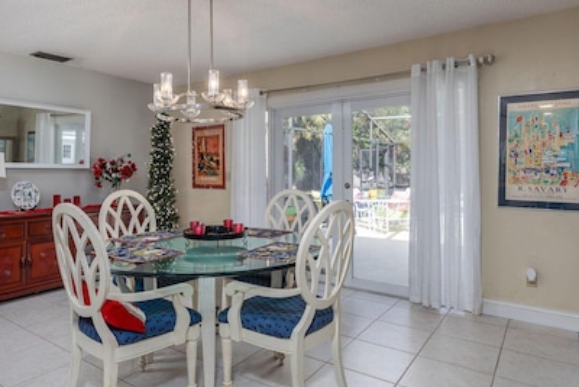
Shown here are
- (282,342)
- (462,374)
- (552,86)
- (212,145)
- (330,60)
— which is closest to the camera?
(282,342)

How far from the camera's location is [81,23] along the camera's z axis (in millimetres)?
3198

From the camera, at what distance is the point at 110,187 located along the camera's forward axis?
16.1 feet

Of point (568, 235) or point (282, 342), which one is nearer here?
point (282, 342)

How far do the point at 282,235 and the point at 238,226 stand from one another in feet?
1.17

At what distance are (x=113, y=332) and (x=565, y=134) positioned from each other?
3.38 metres

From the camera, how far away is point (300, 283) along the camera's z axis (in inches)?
75.6

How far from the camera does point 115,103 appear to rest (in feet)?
16.4

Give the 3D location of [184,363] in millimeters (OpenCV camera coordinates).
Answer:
(-674, 1070, 2623)

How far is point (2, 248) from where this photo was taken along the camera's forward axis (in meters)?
3.58

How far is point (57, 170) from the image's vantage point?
4.41m

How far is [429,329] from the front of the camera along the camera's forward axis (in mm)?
3287

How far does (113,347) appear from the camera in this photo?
1866 mm

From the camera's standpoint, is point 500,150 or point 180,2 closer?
point 180,2

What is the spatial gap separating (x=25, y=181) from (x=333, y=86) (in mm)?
3381

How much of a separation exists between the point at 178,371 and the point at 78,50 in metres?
3.22

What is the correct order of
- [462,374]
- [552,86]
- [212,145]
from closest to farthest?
[462,374] → [552,86] → [212,145]

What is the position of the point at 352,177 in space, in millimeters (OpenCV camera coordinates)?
(637, -175, 4252)

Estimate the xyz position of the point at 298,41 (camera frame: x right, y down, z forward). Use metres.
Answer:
(0.08, -1.43, 3.76)

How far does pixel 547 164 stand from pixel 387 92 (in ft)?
4.79

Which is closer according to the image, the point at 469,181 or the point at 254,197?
the point at 469,181

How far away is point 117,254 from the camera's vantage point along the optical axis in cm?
225

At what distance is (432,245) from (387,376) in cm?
149
